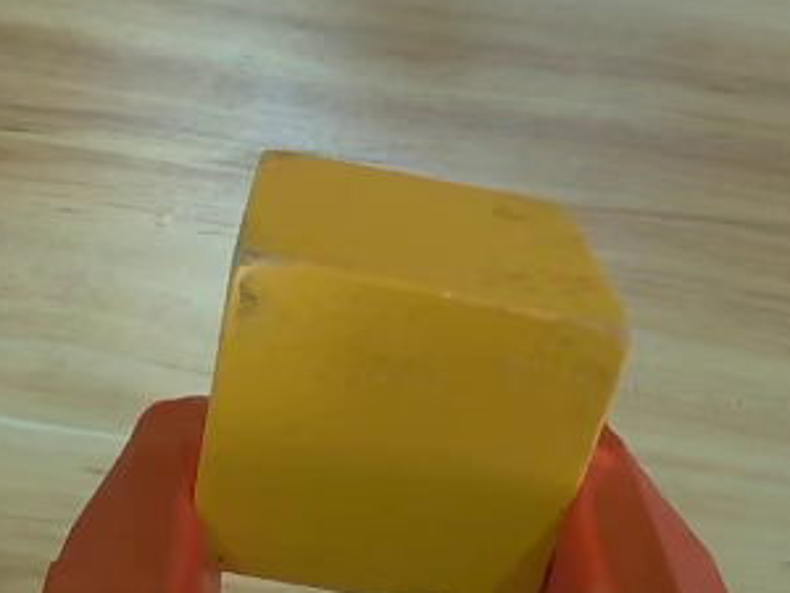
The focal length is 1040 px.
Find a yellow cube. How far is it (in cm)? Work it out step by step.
Pixel: (425, 330)
Endpoints: (219, 353), (602, 426)
Apparent span = √((602 − 219)² + (426 − 353)²) = 390 px
Physical span ≈ 4.2 cm
Depth = focal length × physical span / apparent span = 1040 × 4.2 / 390 = 11.2 cm
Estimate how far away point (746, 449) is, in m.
0.33
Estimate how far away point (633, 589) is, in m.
0.10
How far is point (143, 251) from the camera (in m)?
0.31
